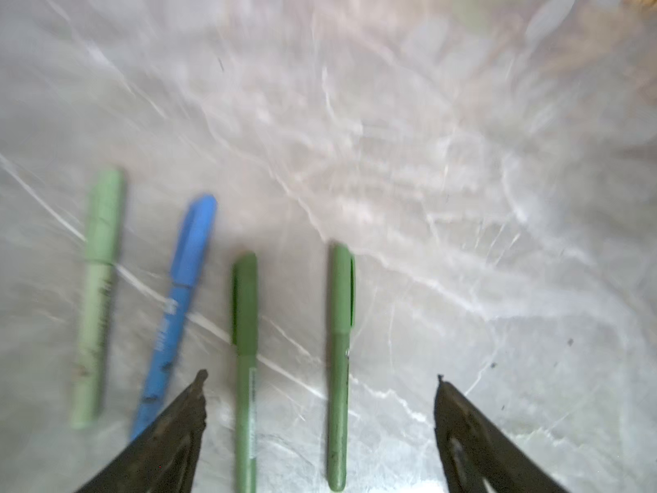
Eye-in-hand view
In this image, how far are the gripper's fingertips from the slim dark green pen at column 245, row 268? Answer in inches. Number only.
4.1
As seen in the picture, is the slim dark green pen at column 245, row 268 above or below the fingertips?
above
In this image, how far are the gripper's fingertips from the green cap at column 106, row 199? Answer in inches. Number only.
6.8
